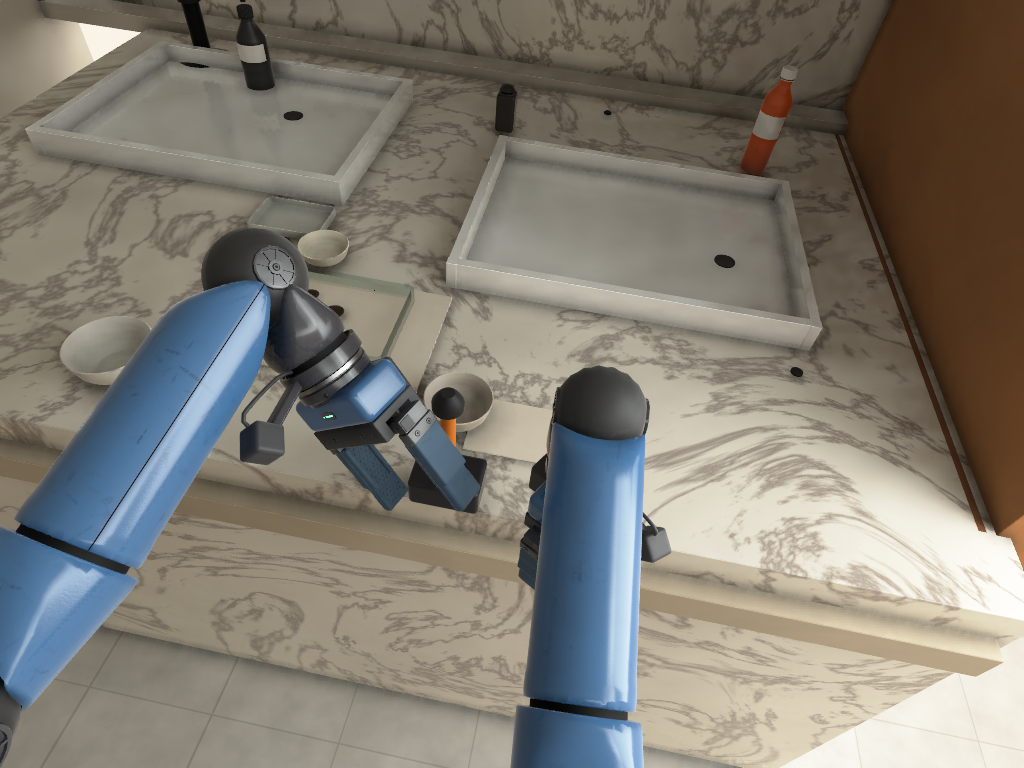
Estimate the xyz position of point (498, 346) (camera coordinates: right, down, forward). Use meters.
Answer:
(-0.022, -0.061, 1.027)

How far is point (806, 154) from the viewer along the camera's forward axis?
156.2 cm

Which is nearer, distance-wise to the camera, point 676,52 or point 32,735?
point 32,735

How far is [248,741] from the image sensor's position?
1406 mm

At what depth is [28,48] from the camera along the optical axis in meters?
1.772

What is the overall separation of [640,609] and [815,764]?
0.913m

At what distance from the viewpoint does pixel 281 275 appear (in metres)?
0.449

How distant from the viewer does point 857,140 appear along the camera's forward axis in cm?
155.4

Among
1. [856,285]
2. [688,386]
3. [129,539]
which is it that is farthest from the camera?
[856,285]

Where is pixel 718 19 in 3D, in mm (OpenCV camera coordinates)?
(526, -928, 1594)

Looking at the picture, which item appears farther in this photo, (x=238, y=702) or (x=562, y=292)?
(x=238, y=702)

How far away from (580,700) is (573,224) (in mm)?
1012

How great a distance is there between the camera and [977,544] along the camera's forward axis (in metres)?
0.843

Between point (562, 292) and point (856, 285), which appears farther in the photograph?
point (856, 285)

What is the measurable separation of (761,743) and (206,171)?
1627mm

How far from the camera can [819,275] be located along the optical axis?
1.225m

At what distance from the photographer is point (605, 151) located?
4.902 feet

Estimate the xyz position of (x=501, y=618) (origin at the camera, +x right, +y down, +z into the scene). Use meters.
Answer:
(-0.018, 0.398, 1.063)

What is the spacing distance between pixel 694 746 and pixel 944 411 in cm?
90.2

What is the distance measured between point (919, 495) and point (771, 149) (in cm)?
87.9

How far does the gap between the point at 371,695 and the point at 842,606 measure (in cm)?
110.8

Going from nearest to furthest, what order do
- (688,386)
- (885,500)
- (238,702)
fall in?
(885,500), (688,386), (238,702)

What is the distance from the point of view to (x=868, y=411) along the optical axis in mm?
992
